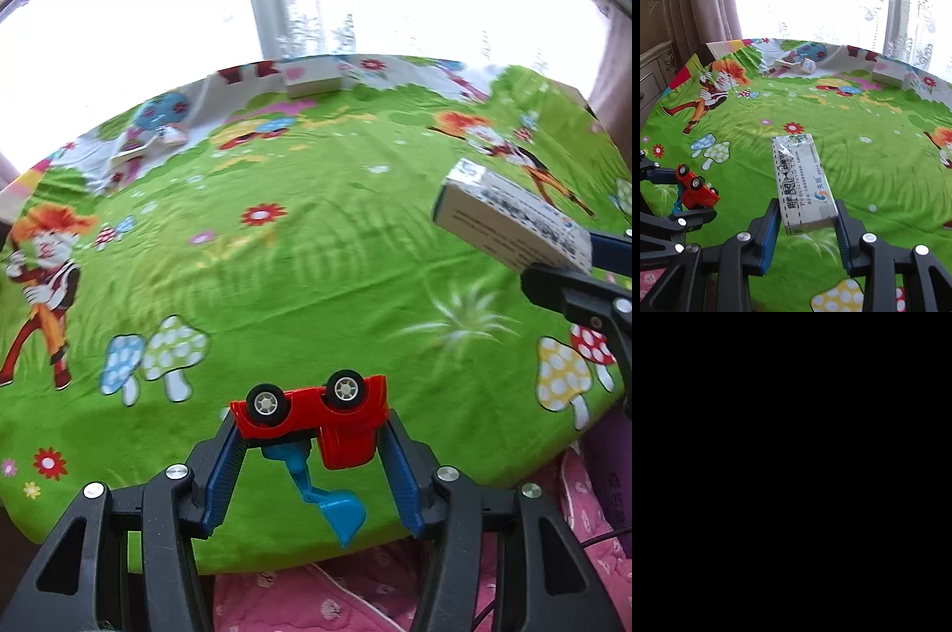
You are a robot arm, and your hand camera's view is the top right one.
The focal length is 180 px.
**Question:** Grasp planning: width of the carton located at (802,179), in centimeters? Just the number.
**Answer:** 3.2

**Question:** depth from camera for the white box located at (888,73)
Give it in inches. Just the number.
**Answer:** 16.1

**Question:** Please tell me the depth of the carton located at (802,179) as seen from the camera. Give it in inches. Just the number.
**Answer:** 4.5

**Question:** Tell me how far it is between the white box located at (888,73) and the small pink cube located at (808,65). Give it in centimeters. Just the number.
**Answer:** 23.5

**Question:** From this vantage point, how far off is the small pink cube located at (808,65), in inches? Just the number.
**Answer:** 19.2

